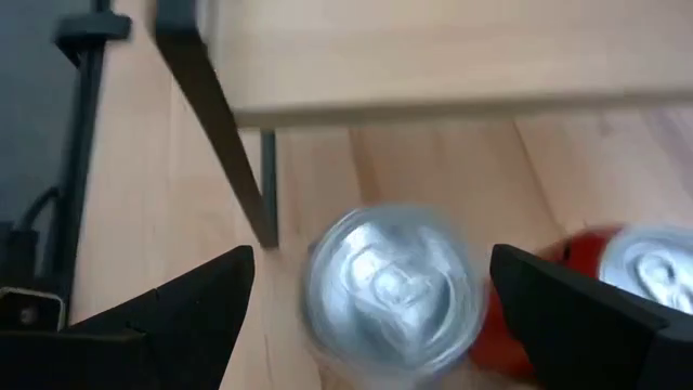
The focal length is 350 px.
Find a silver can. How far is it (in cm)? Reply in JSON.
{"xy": [392, 284], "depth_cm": 11.1}
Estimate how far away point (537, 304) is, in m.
0.08
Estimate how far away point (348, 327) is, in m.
0.11
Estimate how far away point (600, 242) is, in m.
0.12
